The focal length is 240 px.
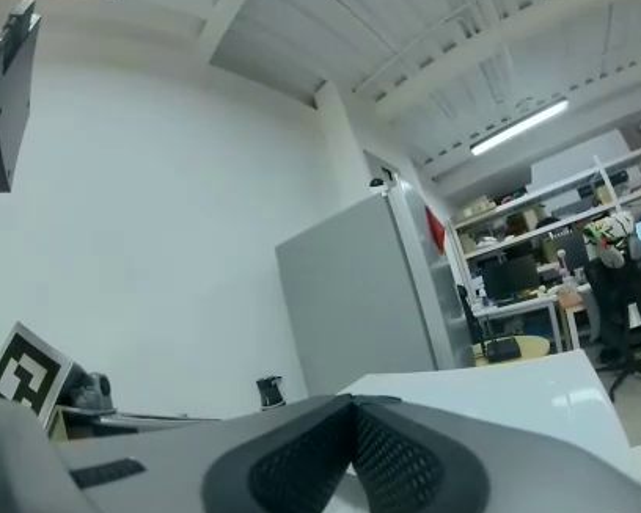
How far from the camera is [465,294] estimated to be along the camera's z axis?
2.052 metres

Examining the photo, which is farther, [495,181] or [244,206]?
[495,181]

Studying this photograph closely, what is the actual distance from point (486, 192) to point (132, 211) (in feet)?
15.027

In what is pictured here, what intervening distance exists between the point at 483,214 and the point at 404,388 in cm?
297.5

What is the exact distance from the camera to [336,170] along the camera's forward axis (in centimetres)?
161.4

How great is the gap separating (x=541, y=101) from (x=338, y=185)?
2.967 metres

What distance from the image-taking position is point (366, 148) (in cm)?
158.5

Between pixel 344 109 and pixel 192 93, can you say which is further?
pixel 344 109

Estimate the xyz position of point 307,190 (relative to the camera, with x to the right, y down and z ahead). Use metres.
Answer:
(-0.081, -0.384, 1.384)

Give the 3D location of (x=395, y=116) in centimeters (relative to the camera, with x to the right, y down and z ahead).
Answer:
(68.1, -135.9, 207.3)

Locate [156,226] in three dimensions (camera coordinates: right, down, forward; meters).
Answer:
(-0.586, -0.113, 0.785)

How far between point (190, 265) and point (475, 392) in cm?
89.4

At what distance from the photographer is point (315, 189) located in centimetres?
143.5

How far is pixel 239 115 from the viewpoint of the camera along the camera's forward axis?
124.6 centimetres

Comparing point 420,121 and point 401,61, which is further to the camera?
point 420,121

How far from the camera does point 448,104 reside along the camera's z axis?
2.133 meters

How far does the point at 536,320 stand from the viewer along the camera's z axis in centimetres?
213.0

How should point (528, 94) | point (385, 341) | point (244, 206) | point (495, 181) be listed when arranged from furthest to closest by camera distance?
point (495, 181)
point (528, 94)
point (244, 206)
point (385, 341)

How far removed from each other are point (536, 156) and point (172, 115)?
4.054 m

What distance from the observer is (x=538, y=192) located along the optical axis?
6.824ft

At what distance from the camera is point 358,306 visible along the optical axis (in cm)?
70.0

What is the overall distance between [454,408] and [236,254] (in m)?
0.898

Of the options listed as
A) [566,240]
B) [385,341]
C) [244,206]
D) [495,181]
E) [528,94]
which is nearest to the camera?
[385,341]
